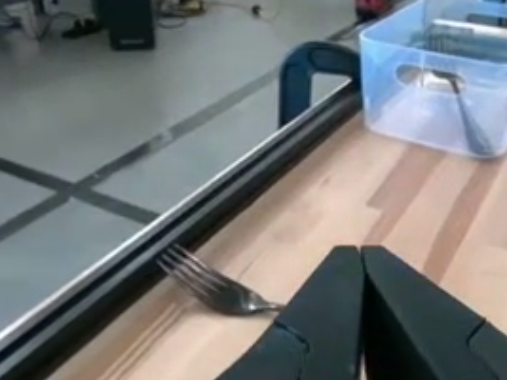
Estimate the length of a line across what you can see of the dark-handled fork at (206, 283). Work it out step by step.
Actual span ≈ 6.5 cm
Opposite edges: (160, 258), (258, 313)
Apparent span = √((258 − 160)² + (313 − 258)²) = 112 px
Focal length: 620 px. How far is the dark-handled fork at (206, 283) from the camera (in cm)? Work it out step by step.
Distance from the camera = focal length × actual span ÷ apparent span = 620 × 6.5 ÷ 112 = 36.0 cm
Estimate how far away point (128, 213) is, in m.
2.022
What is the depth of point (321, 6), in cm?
442.9
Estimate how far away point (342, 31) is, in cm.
383.2
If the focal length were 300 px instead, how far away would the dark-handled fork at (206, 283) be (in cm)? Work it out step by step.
Distance from the camera = focal length × actual span ÷ apparent span = 300 × 6.5 ÷ 112 = 17.4 cm
